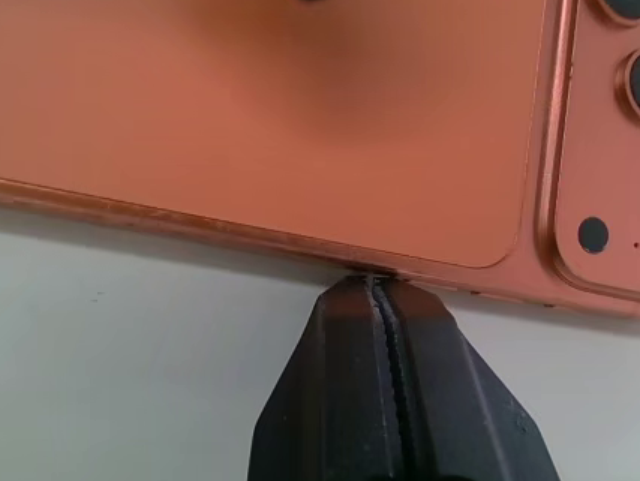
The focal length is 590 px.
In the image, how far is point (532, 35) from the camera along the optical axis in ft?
0.349

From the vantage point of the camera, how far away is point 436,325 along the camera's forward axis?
0.073m

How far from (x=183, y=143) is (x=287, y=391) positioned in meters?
0.039

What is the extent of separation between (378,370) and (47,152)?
53mm

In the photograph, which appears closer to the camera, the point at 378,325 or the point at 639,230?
the point at 378,325

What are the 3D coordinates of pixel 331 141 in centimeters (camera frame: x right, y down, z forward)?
(0.2, -1.5, 9.1)

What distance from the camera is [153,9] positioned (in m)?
0.086

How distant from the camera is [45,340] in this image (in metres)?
0.086

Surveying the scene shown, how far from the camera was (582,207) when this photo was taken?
106mm

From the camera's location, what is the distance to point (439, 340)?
0.070 metres

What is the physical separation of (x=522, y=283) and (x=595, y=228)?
2.0 cm

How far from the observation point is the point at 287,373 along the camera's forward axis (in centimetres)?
7.1

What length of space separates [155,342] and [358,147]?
4.3 centimetres

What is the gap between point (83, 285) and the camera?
0.088 metres

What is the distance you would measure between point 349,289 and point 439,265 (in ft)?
0.065

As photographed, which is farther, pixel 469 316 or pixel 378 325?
pixel 469 316

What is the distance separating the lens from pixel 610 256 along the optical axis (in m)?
0.108

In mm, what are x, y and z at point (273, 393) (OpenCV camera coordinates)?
(-5, 18, 69)

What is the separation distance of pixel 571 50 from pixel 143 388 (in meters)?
0.096

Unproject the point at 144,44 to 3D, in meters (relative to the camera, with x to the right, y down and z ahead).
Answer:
(-0.025, -0.028, 0.085)
